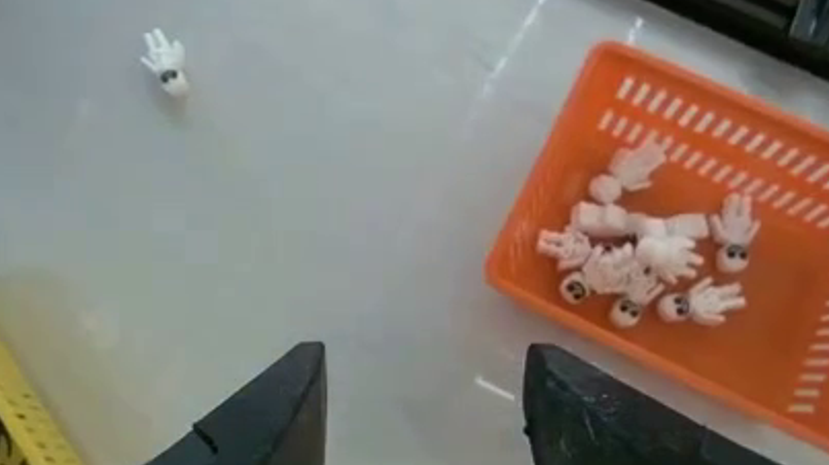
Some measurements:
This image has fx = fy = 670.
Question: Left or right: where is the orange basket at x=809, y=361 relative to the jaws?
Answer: To center on the orange basket, the arm must translate right.

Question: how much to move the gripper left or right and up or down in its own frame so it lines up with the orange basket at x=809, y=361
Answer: In the end effector's frame, pointing the fingers straight at the orange basket at x=809, y=361 calls for a shift of 6.7 inches right and 3.1 inches down.

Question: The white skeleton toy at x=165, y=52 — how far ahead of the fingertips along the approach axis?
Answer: Moving straight along its axis, the tool tip reaches the level of the white skeleton toy at x=165, y=52 after 9.7 inches.

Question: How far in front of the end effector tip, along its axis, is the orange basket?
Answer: In the pointing direction, the distance still to close between the jaws and the orange basket is 6.0 inches.

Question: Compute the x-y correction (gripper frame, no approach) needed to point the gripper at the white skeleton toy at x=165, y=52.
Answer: In the gripper's frame, pointing the fingers straight at the white skeleton toy at x=165, y=52 calls for a shift of 4.5 inches left and 1.6 inches up.

